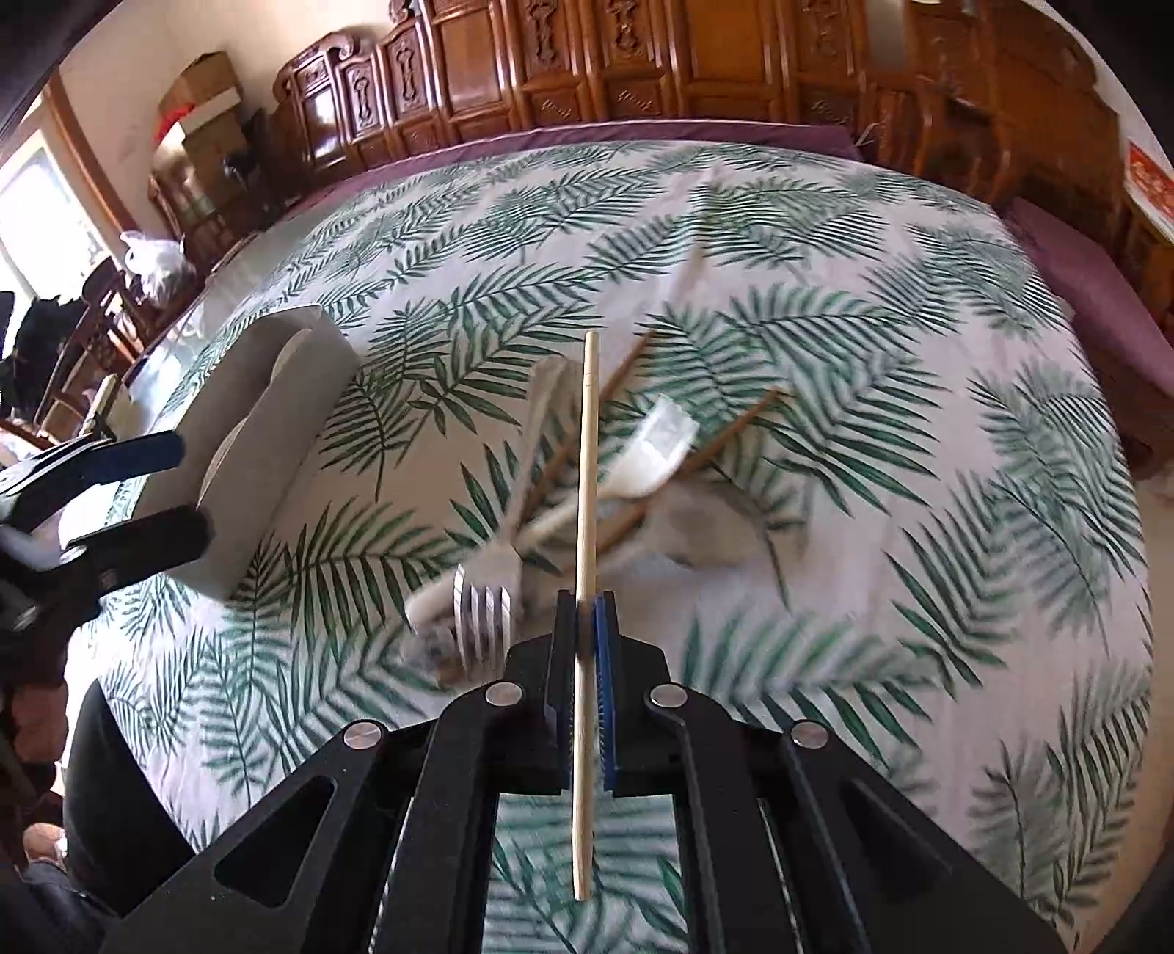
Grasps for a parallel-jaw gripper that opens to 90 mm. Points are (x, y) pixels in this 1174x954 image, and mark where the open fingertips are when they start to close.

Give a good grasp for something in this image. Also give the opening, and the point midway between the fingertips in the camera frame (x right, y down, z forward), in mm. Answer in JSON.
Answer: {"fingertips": [[630, 420], [694, 489]], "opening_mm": 48, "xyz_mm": [34, -19, 199]}

